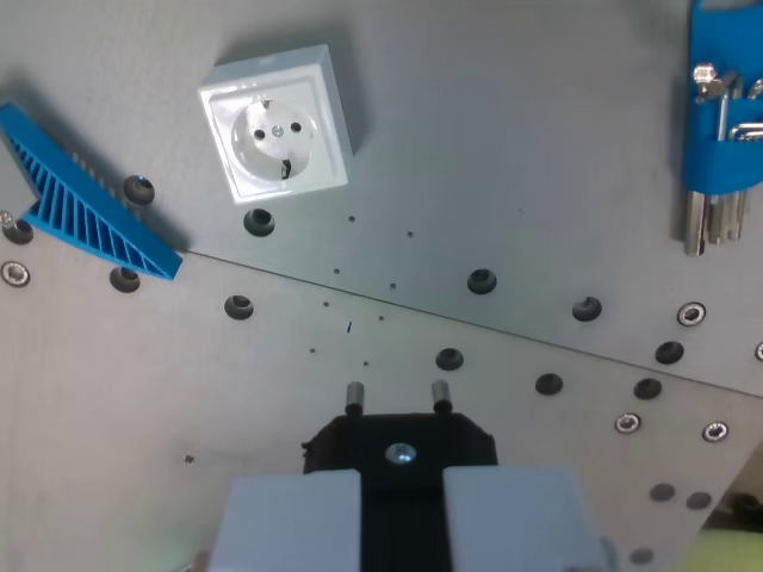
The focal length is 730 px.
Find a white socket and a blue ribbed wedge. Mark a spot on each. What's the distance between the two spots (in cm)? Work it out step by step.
White socket: at (274, 126), depth ~ 36.9 cm
Blue ribbed wedge: at (90, 203), depth ~ 39.0 cm
Gap across the image ~ 10.7 cm
Depth gap = 39.0 - 36.9 = 2.1 cm
Distance = sqrt(gap across the image**2 + depth gap**2) = sqrt(10.7**2 + 2.1**2) = 10.9 cm
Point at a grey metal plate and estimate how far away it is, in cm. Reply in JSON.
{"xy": [526, 155], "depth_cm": 41.0}
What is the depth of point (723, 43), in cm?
37.9
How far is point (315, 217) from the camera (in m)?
0.427
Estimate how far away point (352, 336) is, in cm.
46.6
